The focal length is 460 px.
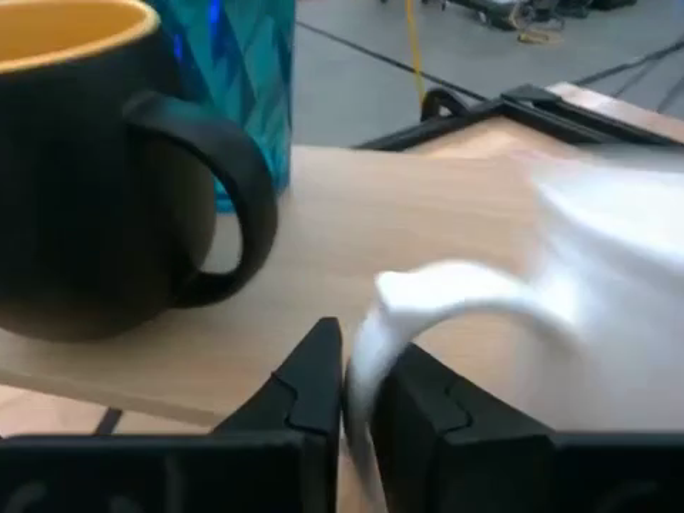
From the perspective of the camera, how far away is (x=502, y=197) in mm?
264

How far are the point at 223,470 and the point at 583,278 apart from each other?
21.7 centimetres

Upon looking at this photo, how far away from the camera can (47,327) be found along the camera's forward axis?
0.144 metres

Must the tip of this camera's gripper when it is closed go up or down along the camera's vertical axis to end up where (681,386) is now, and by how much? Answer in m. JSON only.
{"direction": "down", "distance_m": 0.029}

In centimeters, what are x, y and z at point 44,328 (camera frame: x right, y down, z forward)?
(-9.8, 2.4, 14.5)

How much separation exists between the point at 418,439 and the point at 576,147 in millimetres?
638

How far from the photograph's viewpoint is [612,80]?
120.78 inches

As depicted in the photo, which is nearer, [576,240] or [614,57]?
[576,240]

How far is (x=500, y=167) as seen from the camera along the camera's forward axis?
0.952ft

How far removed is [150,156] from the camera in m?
0.131

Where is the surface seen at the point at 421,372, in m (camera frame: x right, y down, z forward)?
(0.013, 0.019, 0.077)

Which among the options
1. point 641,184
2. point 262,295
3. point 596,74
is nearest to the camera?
point 262,295

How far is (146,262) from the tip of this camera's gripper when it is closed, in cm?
7.6

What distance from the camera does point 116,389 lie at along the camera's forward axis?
0.530 ft

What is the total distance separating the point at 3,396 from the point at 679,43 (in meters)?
4.574

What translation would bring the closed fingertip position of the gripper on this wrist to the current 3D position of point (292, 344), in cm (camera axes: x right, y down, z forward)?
(-2.2, 1.4, 7.1)

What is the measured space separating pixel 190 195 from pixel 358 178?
14.1cm

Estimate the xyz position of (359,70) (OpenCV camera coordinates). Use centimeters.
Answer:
(11.6, -128.8, 321.6)

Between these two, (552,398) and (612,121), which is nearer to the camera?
(552,398)

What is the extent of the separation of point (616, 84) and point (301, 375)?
357.3 centimetres

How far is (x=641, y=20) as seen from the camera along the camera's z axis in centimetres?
401.4

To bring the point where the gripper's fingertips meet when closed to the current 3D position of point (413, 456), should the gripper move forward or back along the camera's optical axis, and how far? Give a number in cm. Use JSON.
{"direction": "back", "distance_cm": 4.1}

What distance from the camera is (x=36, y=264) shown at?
0.412ft

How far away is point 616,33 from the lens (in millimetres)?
3786

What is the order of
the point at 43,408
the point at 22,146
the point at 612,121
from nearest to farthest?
the point at 22,146, the point at 43,408, the point at 612,121

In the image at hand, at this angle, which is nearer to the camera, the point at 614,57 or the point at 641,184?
the point at 641,184

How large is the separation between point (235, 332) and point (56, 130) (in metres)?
0.100
